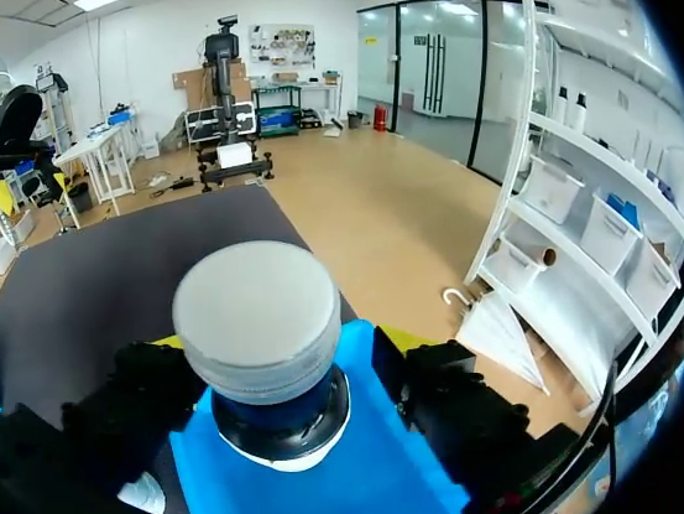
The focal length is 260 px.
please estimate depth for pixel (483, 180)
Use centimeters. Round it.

Looks like 269 cm.

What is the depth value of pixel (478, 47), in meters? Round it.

Somewhere near 2.06 m.

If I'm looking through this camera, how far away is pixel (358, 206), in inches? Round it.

I'd say 80 in.

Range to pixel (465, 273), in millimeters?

Roughly 1501 mm from the viewpoint.

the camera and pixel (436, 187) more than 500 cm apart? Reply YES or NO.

NO

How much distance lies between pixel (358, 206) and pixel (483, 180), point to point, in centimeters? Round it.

About 176 cm.

